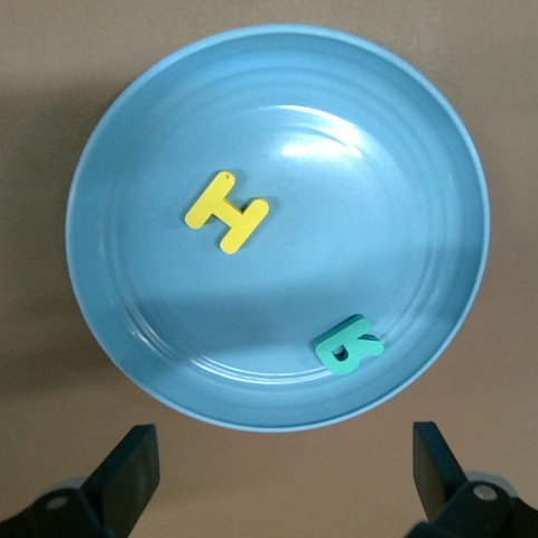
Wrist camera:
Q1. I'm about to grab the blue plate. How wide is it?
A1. I'd estimate 0.193 m.

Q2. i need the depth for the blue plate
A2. The camera is 0.205 m from the blue plate.

